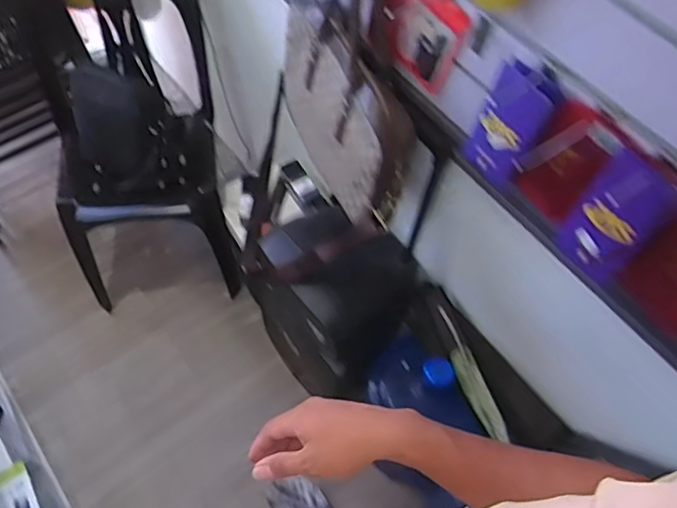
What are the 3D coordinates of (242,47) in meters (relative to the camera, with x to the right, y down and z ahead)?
(-0.237, -0.504, 1.407)

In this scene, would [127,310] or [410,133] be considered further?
[127,310]

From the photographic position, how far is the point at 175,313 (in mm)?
1628

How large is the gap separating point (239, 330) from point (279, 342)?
0.165 m

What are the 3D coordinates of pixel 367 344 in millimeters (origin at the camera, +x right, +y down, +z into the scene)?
(61, 189, 1203)

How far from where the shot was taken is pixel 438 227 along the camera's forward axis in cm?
108.9

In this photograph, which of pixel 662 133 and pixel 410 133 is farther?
pixel 410 133

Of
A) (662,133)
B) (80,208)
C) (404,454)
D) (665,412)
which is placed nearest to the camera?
(404,454)

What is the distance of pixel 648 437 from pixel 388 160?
57.2cm

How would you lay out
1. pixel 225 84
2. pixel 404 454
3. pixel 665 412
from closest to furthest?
pixel 404 454 < pixel 665 412 < pixel 225 84

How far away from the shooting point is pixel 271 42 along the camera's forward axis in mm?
1238

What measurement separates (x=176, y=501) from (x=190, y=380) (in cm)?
35.4

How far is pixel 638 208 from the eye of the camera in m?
0.627

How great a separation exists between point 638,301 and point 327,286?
59.6cm

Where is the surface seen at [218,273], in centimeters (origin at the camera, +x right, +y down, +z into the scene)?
(-34.7, 5.5, 164.6)

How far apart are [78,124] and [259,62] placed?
1.448 feet

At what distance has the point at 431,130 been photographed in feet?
3.001

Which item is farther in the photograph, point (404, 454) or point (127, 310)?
point (127, 310)

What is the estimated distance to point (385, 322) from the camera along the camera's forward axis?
3.934 feet

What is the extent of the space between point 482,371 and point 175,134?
2.995ft

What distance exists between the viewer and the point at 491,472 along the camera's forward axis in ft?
1.593

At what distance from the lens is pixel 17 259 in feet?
5.611

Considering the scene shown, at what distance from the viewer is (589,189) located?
67.8 cm
